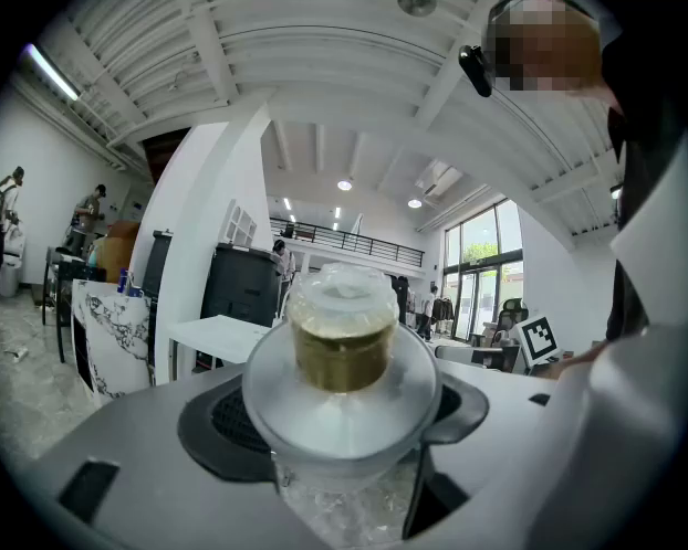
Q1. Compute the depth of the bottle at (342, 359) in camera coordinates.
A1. 58 millimetres

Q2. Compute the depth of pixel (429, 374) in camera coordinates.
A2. 68 millimetres

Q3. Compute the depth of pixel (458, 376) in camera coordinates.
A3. 68 millimetres

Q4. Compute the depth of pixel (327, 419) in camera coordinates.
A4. 53 millimetres

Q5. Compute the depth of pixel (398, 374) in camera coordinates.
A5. 69 millimetres

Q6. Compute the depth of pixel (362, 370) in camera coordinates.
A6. 61 millimetres

